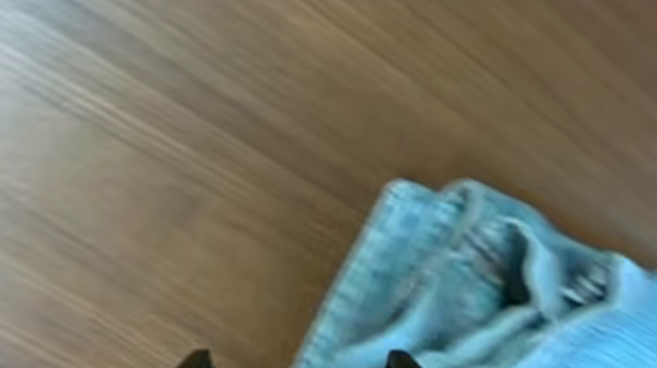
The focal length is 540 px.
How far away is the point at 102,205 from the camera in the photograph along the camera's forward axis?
22.8cm

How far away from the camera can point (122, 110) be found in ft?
0.744

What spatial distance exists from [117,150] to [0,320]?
0.087 m

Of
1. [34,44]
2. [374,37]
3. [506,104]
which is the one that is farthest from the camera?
[506,104]

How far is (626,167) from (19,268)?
307 mm

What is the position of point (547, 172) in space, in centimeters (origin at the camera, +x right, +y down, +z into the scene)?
(11.4, -0.6, 28.8)

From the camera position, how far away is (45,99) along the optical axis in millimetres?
218

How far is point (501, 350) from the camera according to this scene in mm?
278

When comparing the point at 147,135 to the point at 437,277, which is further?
the point at 437,277

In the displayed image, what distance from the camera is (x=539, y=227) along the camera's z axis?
0.285 metres

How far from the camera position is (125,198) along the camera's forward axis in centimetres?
23.1

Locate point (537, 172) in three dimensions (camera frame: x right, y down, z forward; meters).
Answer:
(0.109, -0.006, 0.286)

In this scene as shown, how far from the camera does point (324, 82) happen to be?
9.84 inches

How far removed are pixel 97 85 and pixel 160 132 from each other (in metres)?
0.032

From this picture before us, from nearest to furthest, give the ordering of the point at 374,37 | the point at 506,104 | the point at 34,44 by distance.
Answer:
the point at 34,44 → the point at 374,37 → the point at 506,104

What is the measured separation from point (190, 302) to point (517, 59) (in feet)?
0.652

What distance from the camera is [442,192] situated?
0.891ft

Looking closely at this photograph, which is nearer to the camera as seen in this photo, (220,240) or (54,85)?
(54,85)

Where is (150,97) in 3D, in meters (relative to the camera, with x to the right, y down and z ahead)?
(-0.076, -0.037, 0.229)

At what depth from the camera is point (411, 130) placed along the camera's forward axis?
26.4 cm

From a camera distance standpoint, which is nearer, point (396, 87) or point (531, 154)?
point (396, 87)

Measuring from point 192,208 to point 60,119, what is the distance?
2.61 inches

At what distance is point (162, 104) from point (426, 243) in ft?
0.463
